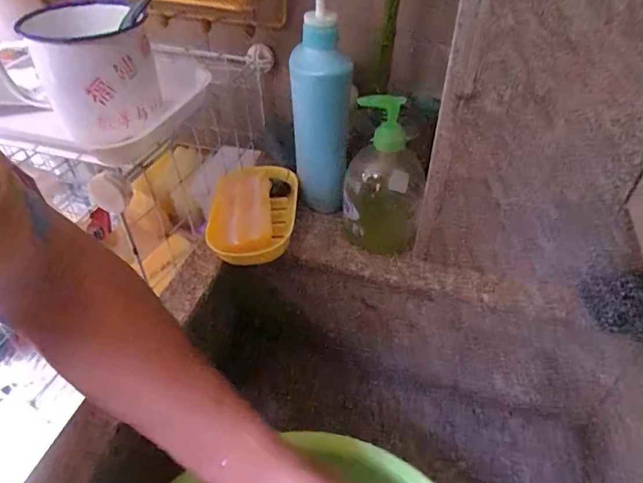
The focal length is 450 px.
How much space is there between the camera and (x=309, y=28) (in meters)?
0.44

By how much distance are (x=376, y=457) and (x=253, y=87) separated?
481 millimetres

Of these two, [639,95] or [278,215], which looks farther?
[278,215]

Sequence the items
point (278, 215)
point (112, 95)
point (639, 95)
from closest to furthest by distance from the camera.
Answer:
point (639, 95) → point (112, 95) → point (278, 215)

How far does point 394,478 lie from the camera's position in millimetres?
424

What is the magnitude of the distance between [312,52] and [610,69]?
0.818 ft

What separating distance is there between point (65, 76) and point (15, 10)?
9.28 inches

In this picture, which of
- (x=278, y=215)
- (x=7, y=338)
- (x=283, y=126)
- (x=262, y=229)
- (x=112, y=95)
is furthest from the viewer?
(x=7, y=338)

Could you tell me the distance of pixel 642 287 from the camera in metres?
0.42

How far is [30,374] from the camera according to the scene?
0.89m

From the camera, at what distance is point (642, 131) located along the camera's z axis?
376 millimetres

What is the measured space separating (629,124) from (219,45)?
1.588ft

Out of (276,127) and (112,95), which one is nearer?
(112,95)

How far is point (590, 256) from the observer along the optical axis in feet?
1.44

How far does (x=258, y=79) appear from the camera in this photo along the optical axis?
60.7cm

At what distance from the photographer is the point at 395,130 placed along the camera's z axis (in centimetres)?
45.9

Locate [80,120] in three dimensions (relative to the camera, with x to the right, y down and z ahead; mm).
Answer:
(-220, -111, 413)

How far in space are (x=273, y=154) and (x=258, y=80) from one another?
0.11 m

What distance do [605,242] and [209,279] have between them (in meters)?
0.40

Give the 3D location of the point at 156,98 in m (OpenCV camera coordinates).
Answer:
(-0.157, -0.136, 0.429)

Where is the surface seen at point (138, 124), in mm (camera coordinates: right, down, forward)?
(-170, -109, 420)

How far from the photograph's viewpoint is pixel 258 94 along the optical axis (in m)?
0.63

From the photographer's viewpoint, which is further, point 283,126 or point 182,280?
point 283,126
